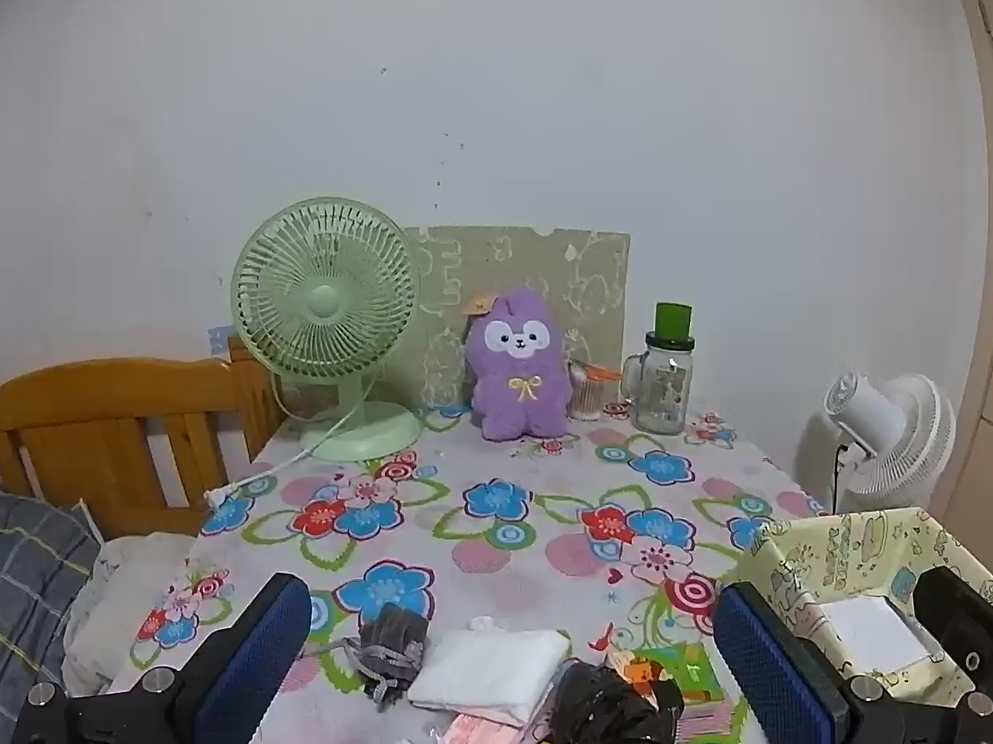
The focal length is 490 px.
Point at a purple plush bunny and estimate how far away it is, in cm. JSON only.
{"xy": [524, 388], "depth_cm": 64.8}
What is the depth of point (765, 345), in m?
0.807
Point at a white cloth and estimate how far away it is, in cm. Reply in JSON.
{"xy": [489, 672], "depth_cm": 27.2}
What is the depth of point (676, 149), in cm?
64.9
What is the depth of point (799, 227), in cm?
71.6
